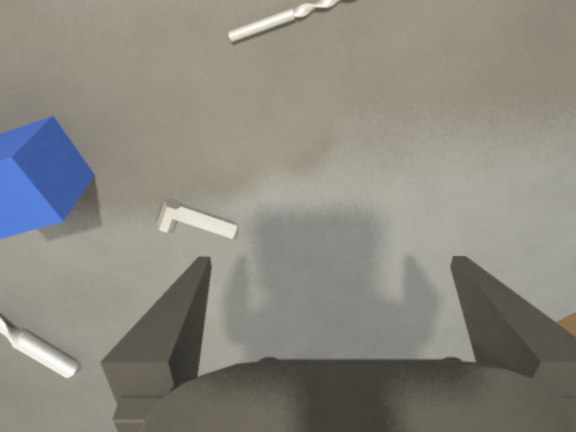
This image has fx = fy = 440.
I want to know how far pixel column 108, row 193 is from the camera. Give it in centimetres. 22.1 centimetres
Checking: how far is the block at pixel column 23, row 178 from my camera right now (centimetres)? 17.2 centimetres
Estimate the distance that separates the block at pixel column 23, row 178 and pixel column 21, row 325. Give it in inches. 6.3 inches
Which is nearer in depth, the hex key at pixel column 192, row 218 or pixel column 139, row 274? the hex key at pixel column 192, row 218
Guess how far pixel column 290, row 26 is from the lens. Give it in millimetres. 171 millimetres
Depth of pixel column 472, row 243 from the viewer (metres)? 0.239 metres
